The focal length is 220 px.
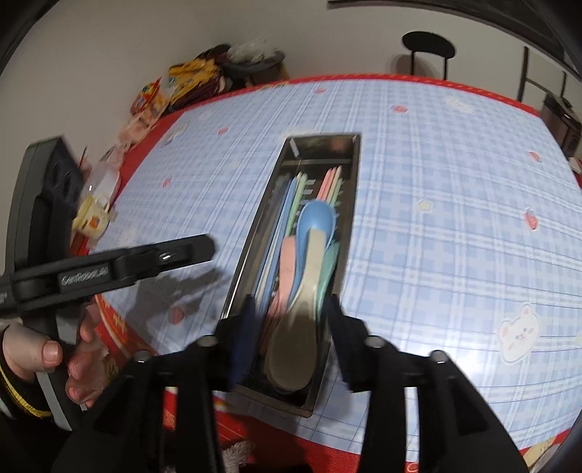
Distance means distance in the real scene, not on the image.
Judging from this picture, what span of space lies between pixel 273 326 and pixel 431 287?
0.149 m

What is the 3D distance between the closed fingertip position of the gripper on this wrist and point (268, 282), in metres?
0.086

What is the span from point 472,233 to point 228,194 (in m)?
0.317

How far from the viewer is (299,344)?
15.1cm

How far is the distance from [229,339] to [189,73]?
1.194 metres

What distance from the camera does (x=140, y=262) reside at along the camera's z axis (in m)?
0.096

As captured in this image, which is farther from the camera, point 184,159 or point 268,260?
point 184,159

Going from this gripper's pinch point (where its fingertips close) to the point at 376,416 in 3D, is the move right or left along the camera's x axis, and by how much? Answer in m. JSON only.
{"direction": "right", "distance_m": 0.022}

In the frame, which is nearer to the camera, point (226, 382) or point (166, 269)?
point (226, 382)

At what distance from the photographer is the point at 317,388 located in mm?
133

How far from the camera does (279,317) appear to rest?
0.189 m

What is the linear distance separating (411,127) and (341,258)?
0.255 meters

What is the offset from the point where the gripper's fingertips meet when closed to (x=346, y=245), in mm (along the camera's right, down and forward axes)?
(44, -33, 45)

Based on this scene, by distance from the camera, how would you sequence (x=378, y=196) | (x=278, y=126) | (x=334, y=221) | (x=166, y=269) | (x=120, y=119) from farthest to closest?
(x=120, y=119), (x=278, y=126), (x=378, y=196), (x=334, y=221), (x=166, y=269)

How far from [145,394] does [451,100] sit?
0.526m

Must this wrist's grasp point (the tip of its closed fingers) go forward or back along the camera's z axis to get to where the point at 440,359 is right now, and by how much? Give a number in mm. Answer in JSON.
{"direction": "back", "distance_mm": 69}

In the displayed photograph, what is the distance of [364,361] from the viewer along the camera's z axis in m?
0.070

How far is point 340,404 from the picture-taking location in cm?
14.9

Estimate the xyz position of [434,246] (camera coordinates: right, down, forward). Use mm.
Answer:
(141, 4, 187)

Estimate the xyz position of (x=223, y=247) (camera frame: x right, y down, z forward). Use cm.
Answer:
(-8.2, 0.7, 26.8)

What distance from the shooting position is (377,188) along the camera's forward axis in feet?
0.782

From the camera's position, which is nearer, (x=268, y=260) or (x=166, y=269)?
(x=166, y=269)

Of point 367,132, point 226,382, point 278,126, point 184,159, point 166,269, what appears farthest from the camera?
point 184,159

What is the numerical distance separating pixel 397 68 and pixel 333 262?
1.224m

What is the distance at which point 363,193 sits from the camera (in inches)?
9.53

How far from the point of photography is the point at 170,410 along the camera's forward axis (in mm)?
179

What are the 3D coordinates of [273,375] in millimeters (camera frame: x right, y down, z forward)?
(-11, 90, 132)
